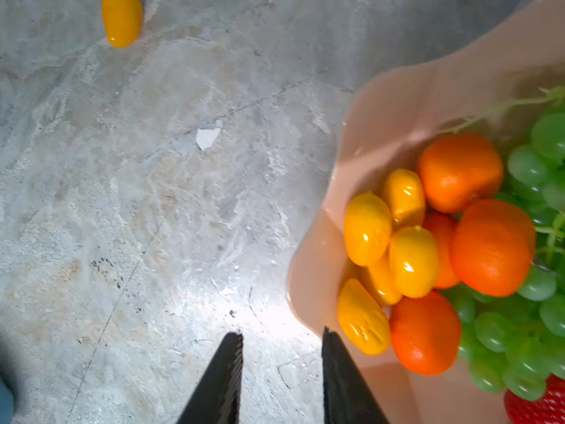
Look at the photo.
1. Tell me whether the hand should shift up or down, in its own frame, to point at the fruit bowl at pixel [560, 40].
up
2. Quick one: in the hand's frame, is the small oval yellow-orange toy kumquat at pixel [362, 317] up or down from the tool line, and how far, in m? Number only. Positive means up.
-0.048
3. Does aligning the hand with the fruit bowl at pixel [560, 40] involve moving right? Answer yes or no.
yes
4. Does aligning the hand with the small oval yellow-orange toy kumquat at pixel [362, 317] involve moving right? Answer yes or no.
yes
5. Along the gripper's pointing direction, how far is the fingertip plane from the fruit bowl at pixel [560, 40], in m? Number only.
0.088
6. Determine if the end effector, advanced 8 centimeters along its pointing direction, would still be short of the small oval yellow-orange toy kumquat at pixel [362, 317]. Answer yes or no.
no
